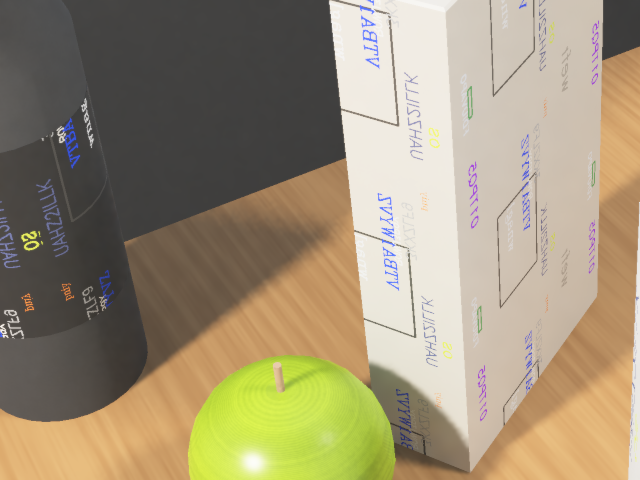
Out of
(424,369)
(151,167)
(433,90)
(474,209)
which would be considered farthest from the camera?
(151,167)

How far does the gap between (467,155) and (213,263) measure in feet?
0.622

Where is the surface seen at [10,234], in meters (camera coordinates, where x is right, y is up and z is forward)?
(-0.097, 0.002, 0.490)

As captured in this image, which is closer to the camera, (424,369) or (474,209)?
(474,209)

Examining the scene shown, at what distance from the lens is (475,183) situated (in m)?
0.443

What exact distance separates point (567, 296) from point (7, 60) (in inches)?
8.12

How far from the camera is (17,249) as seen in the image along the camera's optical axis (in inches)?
19.45

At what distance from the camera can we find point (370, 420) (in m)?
0.465

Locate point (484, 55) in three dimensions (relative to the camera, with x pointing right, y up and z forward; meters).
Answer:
(0.044, 0.050, 0.423)

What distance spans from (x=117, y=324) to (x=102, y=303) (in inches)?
0.55

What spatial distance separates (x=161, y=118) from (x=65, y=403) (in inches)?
17.94

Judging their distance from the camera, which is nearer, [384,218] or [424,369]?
[384,218]

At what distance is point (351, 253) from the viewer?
0.597m

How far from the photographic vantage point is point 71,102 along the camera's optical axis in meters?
0.480

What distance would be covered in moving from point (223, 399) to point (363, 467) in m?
0.047

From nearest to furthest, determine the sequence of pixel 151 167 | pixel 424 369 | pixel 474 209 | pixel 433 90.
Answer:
1. pixel 433 90
2. pixel 474 209
3. pixel 424 369
4. pixel 151 167

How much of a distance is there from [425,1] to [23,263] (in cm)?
17.0

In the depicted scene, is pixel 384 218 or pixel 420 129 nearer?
pixel 420 129

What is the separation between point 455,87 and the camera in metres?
0.413

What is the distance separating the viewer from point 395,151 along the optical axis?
0.436 m

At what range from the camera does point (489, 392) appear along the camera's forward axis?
0.500 metres

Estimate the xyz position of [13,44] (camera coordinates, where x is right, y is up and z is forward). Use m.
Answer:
(-0.089, 0.057, 0.456)

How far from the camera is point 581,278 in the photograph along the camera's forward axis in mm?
544
